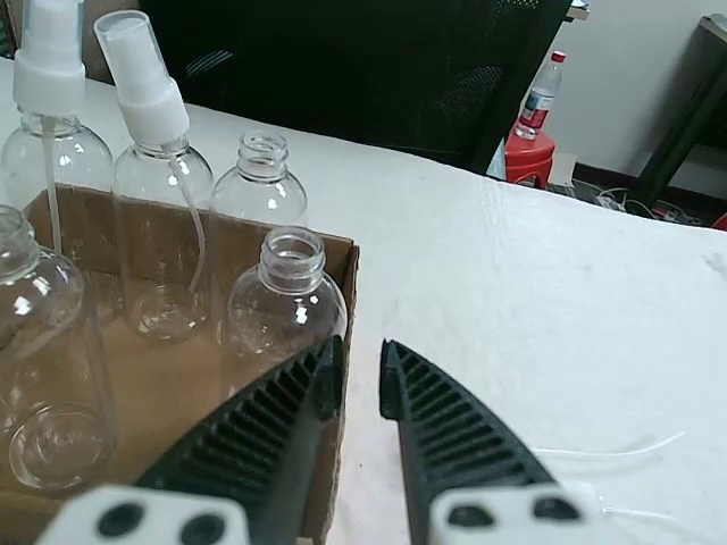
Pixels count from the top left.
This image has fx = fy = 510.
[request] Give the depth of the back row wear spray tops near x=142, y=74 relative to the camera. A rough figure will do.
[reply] ~7 inches
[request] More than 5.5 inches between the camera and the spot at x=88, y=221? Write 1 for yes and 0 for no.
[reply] 1
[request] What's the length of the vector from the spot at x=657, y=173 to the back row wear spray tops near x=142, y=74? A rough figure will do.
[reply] ~93 inches
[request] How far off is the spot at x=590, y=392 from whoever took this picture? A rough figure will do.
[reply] ~11 inches
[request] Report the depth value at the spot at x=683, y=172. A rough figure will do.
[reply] ~86 inches
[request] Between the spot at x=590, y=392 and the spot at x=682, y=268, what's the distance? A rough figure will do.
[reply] ~7 inches
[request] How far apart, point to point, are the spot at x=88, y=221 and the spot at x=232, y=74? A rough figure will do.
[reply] ~16 inches
